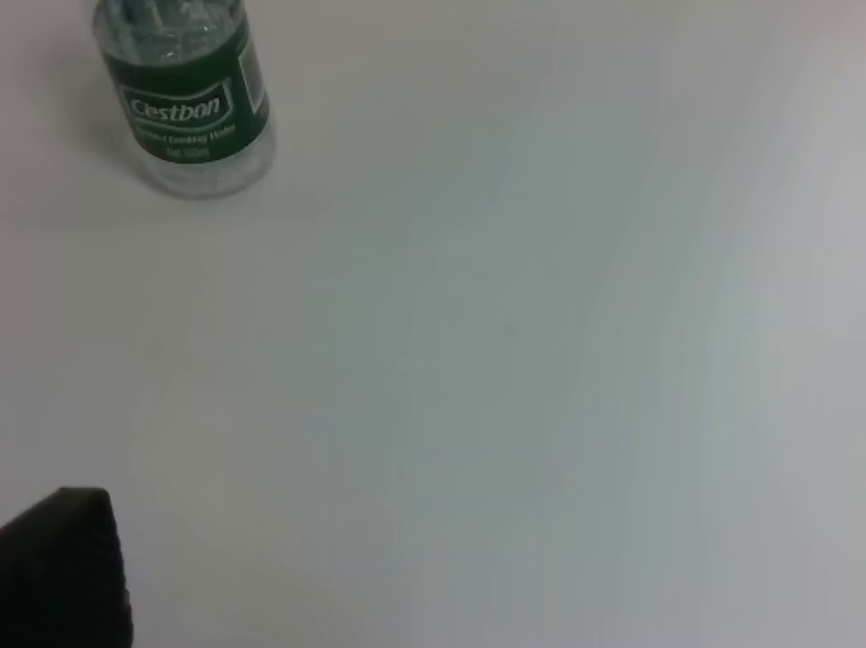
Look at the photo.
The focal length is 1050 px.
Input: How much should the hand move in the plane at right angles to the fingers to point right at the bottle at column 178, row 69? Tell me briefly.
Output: Go 0.12 m left and 0.01 m up.
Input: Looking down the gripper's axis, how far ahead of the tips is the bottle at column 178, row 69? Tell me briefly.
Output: Roughly 0.29 m ahead of the tips.
